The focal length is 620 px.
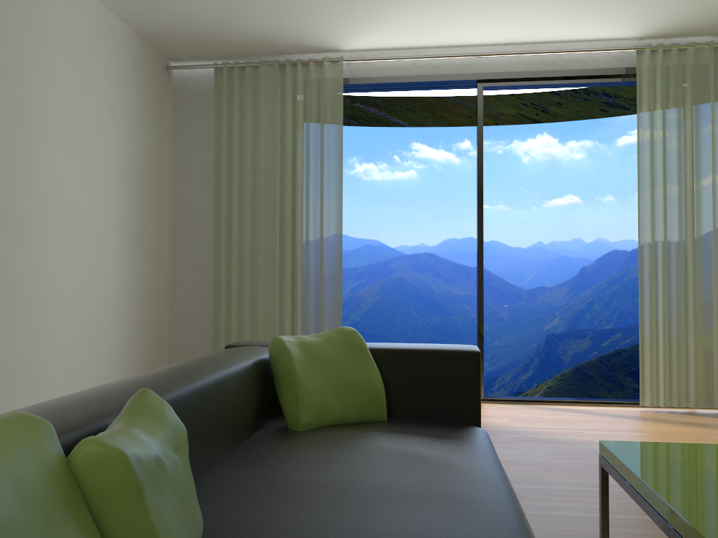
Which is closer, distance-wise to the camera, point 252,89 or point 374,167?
point 252,89

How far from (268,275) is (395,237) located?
6.31m

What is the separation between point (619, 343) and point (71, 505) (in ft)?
34.2

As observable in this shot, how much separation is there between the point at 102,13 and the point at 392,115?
743cm

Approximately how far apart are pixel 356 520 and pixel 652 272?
374cm

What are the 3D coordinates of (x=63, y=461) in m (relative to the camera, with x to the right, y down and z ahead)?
(-0.38, 0.25, 0.80)

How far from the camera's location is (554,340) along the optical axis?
1048 cm

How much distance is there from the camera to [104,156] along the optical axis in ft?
12.9

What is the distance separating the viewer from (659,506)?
1526 mm

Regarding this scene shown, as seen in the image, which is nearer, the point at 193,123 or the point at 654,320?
the point at 654,320

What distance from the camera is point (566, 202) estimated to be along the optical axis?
10476 millimetres

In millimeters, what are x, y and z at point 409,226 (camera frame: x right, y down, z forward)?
(876, -742, 10870)

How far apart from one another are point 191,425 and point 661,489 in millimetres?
1188

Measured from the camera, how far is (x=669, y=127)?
4422 millimetres

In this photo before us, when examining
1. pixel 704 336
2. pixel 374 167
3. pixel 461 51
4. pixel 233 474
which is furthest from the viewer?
pixel 374 167

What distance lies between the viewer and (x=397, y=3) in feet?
12.8

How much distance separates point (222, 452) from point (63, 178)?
243 cm

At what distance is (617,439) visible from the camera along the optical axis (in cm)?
352

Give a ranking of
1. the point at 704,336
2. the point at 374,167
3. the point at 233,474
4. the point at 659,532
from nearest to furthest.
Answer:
the point at 233,474, the point at 659,532, the point at 704,336, the point at 374,167

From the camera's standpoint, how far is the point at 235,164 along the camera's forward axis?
4.77 m

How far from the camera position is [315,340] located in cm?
227

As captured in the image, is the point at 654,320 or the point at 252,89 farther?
the point at 252,89

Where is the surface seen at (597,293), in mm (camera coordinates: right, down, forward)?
(3937, 410, 10254)
